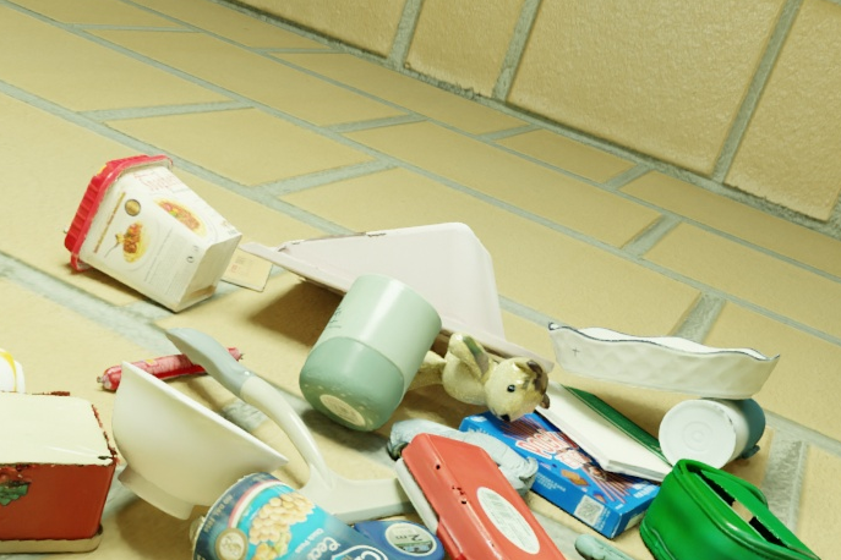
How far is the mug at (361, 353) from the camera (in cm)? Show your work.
Edges: (409, 287), (330, 418)
Real size ≈ 12.5 cm
Apparent size = √((409 − 330)² + (418 − 287)²) = 153 px
Focal length ≈ 1120 px
Distance = focal length × real size / apparent size = 1120 × 12.5 / 153 = 91.5 cm
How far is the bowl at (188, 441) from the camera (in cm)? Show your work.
Edges: (122, 365), (287, 462)
Real size ≈ 11.7 cm
Apparent size = √((287 − 122)² + (462 − 365)²) = 191 px
Distance = focal length × real size / apparent size = 1120 × 11.7 / 191 = 68.6 cm
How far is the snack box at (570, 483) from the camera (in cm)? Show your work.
Edges: (465, 418), (640, 521)
Real size ≈ 17.0 cm
Apparent size = √((640 − 465)² + (521 − 418)²) = 203 px
Distance = focal length × real size / apparent size = 1120 × 17.0 / 203 = 93.8 cm
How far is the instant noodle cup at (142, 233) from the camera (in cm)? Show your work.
Edges: (83, 194), (230, 261)
Real size ≈ 15.0 cm
Apparent size = √((230 − 83)² + (261 − 194)²) = 162 px
Distance = focal length × real size / apparent size = 1120 × 15.0 / 162 = 103.7 cm
